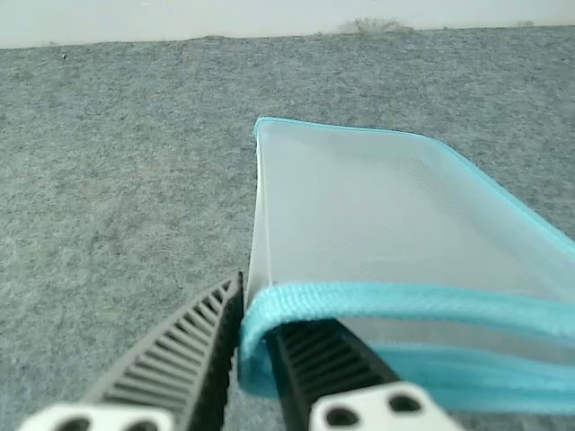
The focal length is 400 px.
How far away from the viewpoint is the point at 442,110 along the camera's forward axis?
284 millimetres

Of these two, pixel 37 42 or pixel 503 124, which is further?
pixel 37 42

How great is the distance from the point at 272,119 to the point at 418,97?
0.351 feet

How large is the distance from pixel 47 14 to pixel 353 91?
0.282m

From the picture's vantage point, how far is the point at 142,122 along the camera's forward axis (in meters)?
0.294

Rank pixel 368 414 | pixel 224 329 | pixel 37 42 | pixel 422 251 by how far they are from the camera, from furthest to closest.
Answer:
1. pixel 37 42
2. pixel 422 251
3. pixel 224 329
4. pixel 368 414

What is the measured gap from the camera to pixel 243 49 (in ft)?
1.113

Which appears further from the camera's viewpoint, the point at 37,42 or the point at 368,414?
the point at 37,42

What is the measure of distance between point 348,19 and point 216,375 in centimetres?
34.3

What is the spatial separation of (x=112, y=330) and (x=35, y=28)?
31.2 cm

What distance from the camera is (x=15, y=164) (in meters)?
0.278

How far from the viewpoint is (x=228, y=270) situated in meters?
0.221

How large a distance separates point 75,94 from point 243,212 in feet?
0.600

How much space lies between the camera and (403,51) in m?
0.329

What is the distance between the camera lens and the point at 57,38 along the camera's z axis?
0.372 meters

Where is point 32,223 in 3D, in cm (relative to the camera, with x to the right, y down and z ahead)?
(-15.5, 0.3, 24.9)

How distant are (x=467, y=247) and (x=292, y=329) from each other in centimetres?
13.8

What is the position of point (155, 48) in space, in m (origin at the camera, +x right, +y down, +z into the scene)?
(-0.112, -0.145, 0.348)

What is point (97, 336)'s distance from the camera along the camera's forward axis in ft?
0.676

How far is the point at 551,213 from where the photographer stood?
9.03 inches

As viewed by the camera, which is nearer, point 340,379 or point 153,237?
point 340,379

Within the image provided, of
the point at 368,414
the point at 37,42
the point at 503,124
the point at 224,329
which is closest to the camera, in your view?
the point at 368,414

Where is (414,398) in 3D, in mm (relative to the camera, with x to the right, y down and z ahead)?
(24, 33, 75)
